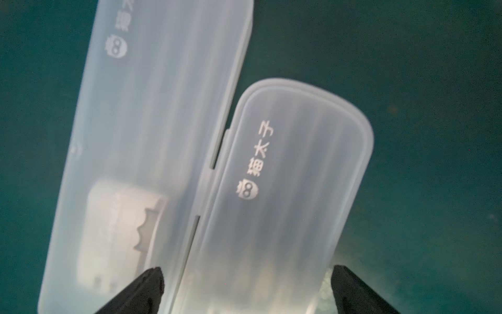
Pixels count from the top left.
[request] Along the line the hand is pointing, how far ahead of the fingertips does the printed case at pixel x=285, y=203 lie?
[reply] 20 millimeters
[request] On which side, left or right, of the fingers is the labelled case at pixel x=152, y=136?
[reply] left
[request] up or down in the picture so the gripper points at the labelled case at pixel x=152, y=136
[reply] up
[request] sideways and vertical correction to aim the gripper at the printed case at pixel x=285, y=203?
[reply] right by 21 millimeters, up by 23 millimeters
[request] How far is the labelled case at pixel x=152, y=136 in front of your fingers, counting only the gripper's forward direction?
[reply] 34 millimeters
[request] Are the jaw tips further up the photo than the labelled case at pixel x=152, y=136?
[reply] no
